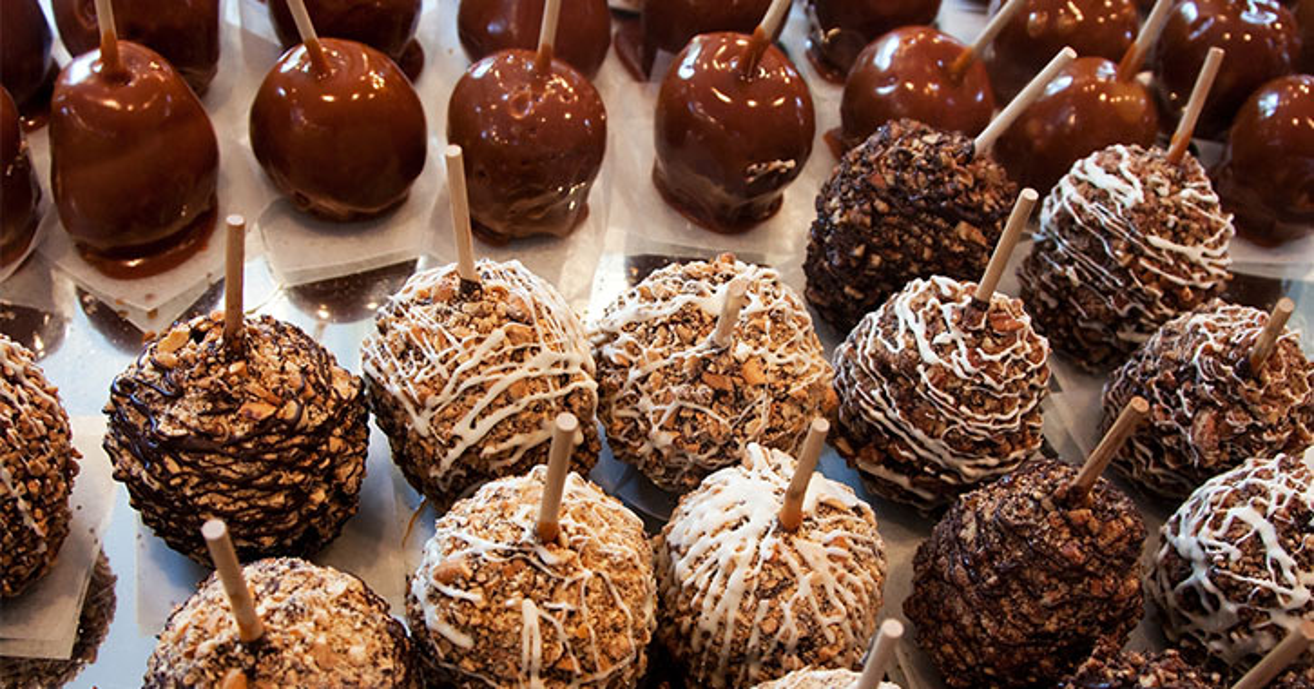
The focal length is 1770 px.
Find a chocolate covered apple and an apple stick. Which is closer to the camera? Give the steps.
Chocolate covered apple: at (131, 160), depth ≈ 72.8 cm
Apple stick: at (461, 214), depth ≈ 63.0 cm
Compare the depths: 63.0 < 72.8
Answer: apple stick
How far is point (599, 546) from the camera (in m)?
0.598
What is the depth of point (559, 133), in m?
0.763
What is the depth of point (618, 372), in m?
0.676
